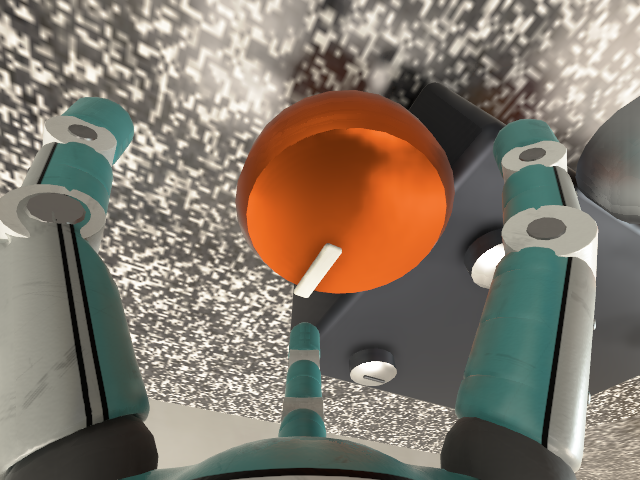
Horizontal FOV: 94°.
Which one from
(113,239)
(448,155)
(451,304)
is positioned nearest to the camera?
(448,155)

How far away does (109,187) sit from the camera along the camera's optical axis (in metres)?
0.083

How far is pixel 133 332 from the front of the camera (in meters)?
0.373

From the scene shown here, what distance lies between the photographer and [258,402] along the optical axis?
49.7 centimetres

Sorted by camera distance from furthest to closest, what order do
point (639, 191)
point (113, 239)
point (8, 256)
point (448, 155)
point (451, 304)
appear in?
point (113, 239) → point (451, 304) → point (448, 155) → point (639, 191) → point (8, 256)

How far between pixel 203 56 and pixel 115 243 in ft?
0.640

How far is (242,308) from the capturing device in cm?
34.7

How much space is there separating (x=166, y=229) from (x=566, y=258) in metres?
0.289

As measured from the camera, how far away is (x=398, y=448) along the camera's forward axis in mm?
1353

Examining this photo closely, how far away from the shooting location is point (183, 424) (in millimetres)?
1035

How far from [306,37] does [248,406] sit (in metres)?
0.530

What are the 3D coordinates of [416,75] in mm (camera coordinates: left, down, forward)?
(-65, -110, 201)

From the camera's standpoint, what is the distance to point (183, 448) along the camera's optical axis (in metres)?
0.988

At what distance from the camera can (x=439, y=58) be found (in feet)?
0.639

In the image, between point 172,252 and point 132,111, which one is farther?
point 172,252

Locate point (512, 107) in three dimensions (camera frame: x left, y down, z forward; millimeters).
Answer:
(-138, -95, 214)

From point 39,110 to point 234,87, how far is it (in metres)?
0.141

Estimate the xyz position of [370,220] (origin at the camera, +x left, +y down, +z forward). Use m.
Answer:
(-0.020, -0.008, 0.120)

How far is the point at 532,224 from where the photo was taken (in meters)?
0.070

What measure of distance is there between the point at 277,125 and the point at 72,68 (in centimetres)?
18.7

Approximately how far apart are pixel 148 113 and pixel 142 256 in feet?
0.477

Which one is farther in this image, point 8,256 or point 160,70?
point 160,70

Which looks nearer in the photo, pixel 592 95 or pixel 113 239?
pixel 592 95
